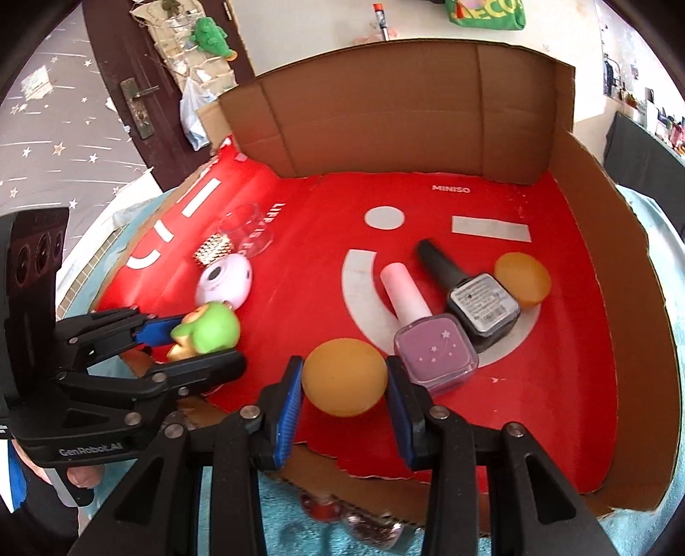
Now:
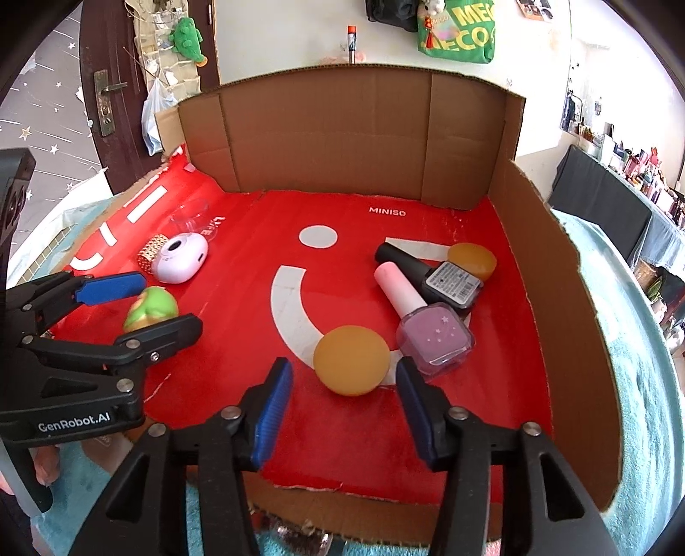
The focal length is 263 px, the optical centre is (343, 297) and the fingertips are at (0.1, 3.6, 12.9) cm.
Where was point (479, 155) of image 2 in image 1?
[536, 128]
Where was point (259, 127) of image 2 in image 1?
[307, 112]
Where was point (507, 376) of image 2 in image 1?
[576, 360]
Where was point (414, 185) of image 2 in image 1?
[474, 160]
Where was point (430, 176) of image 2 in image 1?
[490, 151]
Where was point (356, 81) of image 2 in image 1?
[399, 57]
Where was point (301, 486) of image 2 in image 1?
[377, 475]
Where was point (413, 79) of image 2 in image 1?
[458, 52]
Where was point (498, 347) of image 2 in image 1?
[567, 328]
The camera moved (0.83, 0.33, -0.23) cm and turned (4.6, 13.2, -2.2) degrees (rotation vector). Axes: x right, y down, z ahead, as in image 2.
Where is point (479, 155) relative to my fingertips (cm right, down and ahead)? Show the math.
Same point in image 1: (536, 128)
Lens distortion: too large to triangulate
Estimated depth ≈ 19.3 cm
Right of the camera ≈ 12.6 cm
Down from the camera ≈ -13.1 cm
From the fingertips = (right, down, depth) − fingertips = (12.6, -13.1, 19.3) − (0.1, 3.6, 12.9) = (12.5, -16.7, 6.4) cm
Between the fingers? no
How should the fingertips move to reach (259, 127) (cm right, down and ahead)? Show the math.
Same point in image 1: (307, 112)
Lens distortion: too large to triangulate
Estimated depth ≈ 22.1 cm
Right of the camera ≈ -8.7 cm
Down from the camera ≈ -17.6 cm
From the fingertips = (right, down, depth) − fingertips = (-8.7, -17.6, 22.1) − (0.1, 3.6, 12.9) = (-8.8, -21.2, 9.2) cm
Between the fingers? no
